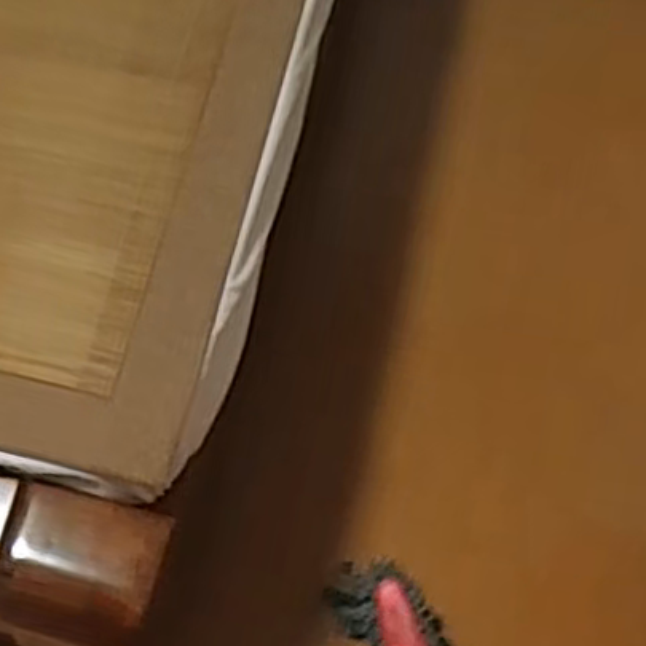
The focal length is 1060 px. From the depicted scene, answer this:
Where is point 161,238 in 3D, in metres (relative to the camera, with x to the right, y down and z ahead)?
(-0.135, -0.069, 0.883)

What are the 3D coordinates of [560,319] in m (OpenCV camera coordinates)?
(0.306, -0.001, 1.409)

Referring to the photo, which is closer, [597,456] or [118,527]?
[118,527]

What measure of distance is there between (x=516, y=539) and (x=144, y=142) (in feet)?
2.230

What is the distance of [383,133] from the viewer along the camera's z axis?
5.150ft

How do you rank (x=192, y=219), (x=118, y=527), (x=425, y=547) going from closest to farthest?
(x=118, y=527), (x=192, y=219), (x=425, y=547)

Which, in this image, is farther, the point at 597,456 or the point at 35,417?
the point at 597,456

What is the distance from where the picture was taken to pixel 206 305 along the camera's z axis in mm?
852

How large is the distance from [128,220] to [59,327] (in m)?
0.110

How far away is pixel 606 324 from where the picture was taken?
4.660 feet

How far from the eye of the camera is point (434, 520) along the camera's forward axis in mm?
1287

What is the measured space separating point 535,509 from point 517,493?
0.029m

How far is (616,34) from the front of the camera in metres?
1.848

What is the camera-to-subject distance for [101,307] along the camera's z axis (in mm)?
856

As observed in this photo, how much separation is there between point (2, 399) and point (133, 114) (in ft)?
0.924

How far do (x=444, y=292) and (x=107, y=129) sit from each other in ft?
1.959

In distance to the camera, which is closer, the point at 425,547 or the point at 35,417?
the point at 35,417

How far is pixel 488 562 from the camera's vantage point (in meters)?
1.281

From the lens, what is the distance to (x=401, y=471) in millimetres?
1294

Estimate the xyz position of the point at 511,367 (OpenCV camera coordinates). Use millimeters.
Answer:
(232, 58, 1337)

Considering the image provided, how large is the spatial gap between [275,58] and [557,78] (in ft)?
2.974

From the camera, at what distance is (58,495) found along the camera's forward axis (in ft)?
2.676

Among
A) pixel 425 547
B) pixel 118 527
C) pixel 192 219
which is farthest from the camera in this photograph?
pixel 425 547
